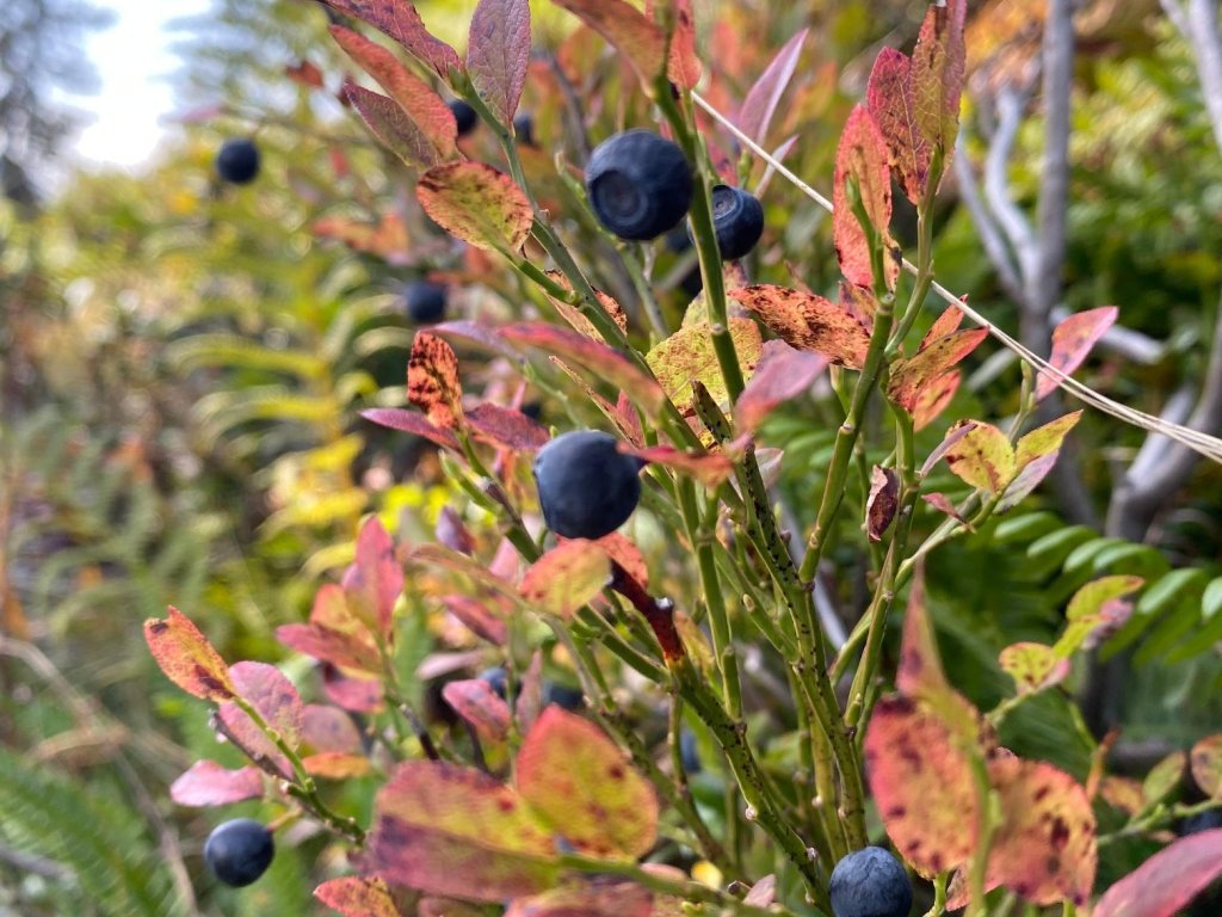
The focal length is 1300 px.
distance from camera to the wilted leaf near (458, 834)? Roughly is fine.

Roughly 8 cm from the viewpoint.

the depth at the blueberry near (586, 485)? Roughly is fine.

Somewhere near 10 cm.

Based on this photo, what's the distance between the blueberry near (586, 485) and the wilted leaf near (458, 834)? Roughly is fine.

~3 cm

